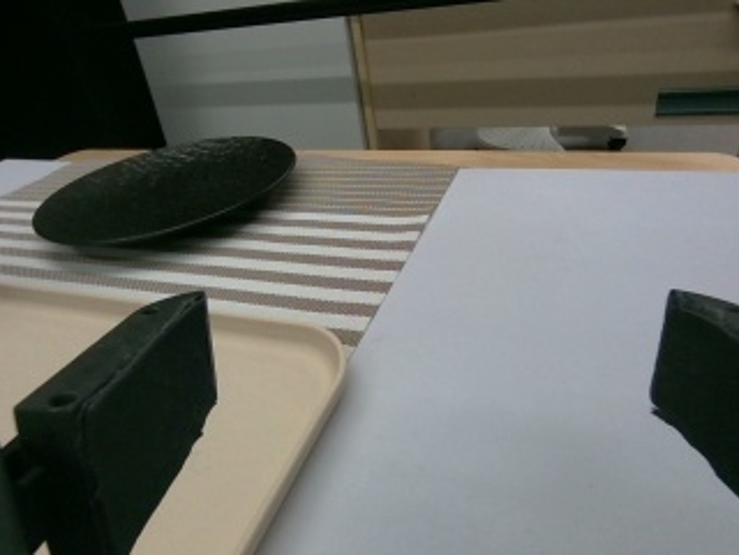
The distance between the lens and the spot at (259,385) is 0.228m.
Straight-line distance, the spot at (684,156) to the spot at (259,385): 0.409m.
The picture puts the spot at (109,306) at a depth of 0.292m.
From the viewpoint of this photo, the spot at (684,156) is 0.424m away.
